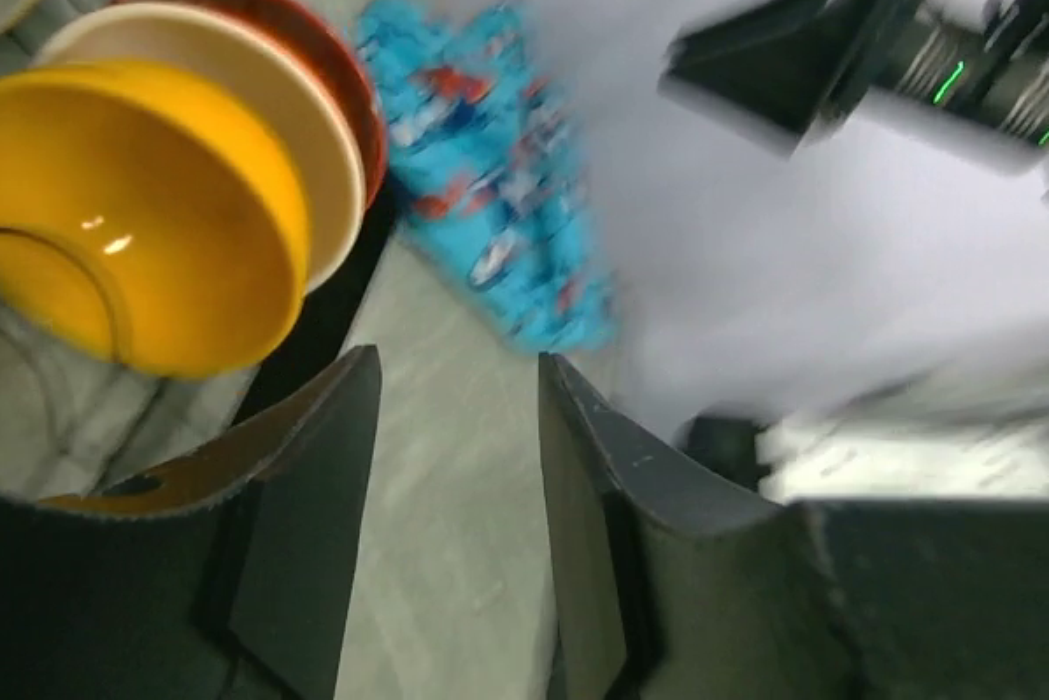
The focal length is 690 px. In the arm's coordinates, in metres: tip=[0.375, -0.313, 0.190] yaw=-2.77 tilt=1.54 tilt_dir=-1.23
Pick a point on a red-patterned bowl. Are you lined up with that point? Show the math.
Red-patterned bowl: at (251, 2)
Going straight down, the gripper lands at: (73, 510)
Error right in the image ≈ -0.047 m (as if seen from straight overhead; perspective puts the point's pixel right of the landing spot)
Error up in the image ≈ 0.139 m
Image right, in the arm's axes = (cos(yaw), sin(yaw)) = (cos(-2.77), sin(-2.77)) = (-0.932, -0.363)
Image up, in the arm's axes = (-sin(yaw), cos(yaw)) = (0.363, -0.932)
Move = error right × image right + error up × image up = -0.047 × (-0.932, -0.363) + 0.139 × (0.363, -0.932) = (0.094, -0.112) m
Goal = tip + move = (0.375, -0.313) + (0.094, -0.112) = (0.469, -0.425) m
Length of the move = √(0.094² + (-0.112)²) = 0.146 m
Lined up (within 0.02 m)? 0.146 ≥ 0.02, so no
